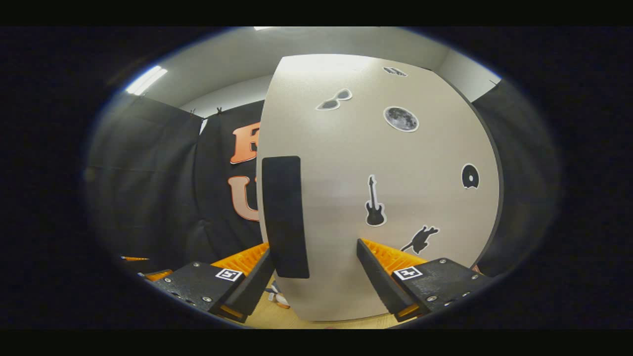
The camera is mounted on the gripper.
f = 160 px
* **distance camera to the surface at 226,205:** 706 mm.
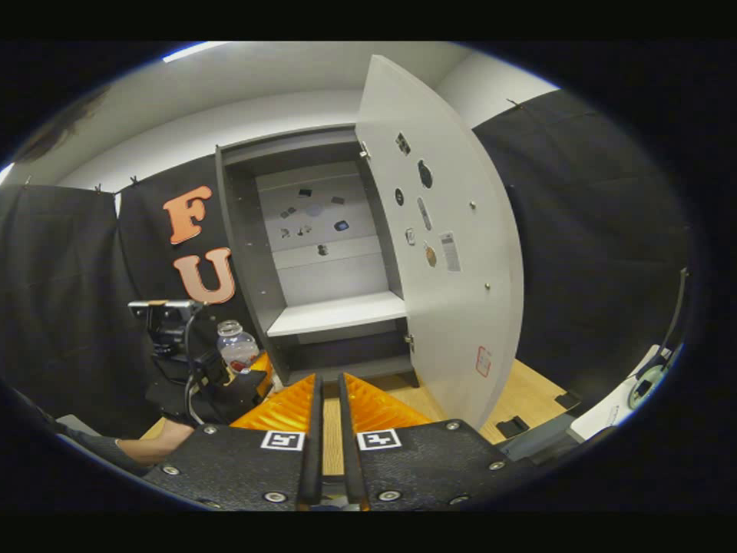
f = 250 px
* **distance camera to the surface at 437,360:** 451 mm.
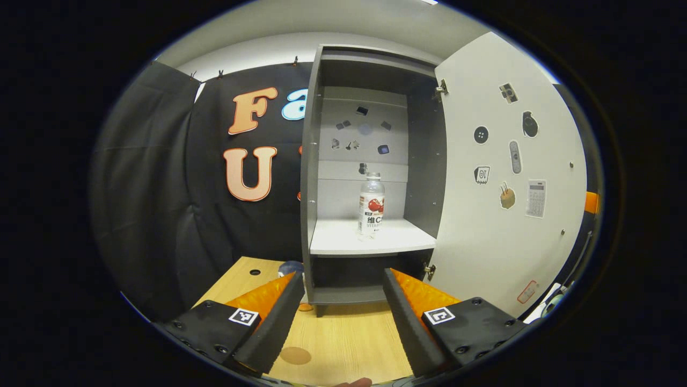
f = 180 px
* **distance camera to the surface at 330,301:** 405 mm.
